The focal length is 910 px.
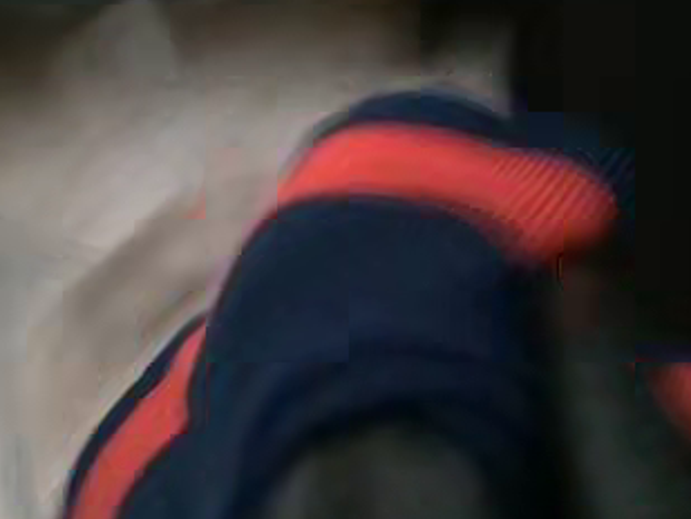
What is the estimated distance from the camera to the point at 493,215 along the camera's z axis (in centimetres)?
8.9

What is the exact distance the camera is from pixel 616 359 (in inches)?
2.55

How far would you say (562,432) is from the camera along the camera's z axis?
0.198 ft

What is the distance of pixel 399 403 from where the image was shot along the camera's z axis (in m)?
0.063

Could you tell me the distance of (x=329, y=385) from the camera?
2.49 inches

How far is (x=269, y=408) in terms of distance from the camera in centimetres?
6.4
